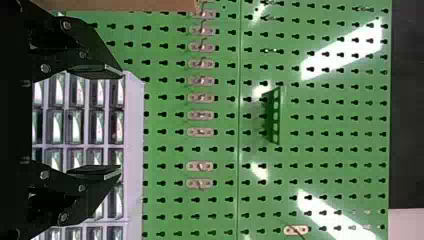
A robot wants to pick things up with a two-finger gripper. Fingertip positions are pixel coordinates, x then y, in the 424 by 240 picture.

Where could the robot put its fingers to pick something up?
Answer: [[267, 121], [289, 113]]

